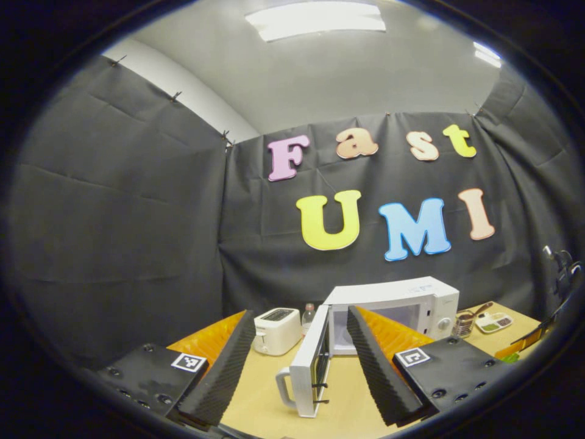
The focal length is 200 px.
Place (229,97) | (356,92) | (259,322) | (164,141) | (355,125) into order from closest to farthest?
(259,322) → (164,141) → (355,125) → (356,92) → (229,97)

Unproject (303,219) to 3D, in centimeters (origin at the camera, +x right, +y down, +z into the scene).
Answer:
(5.6, 0.2, 102.2)

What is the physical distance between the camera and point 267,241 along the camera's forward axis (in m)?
1.05

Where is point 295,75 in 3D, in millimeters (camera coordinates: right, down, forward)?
(18, -2038, 1808)

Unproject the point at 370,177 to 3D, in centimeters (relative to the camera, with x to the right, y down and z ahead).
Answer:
(42.5, -26.2, 98.8)

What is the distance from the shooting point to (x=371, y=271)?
842 mm

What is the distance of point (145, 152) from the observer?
72.8cm

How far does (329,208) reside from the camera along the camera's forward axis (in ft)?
3.30

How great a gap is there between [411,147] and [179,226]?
54.91 inches

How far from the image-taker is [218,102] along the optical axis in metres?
2.09

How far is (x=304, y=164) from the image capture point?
1150mm

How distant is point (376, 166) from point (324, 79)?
1.82m

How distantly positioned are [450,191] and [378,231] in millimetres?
511

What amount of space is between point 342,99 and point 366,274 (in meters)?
2.43

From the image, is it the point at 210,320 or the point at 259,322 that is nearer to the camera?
the point at 259,322

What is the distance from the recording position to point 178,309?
719 mm

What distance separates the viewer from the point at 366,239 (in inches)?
35.21

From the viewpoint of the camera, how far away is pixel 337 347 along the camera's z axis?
0.48m

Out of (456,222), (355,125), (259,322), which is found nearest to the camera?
(259,322)

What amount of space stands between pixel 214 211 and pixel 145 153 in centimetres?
58.5

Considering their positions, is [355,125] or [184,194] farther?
[355,125]

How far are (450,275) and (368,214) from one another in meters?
0.56
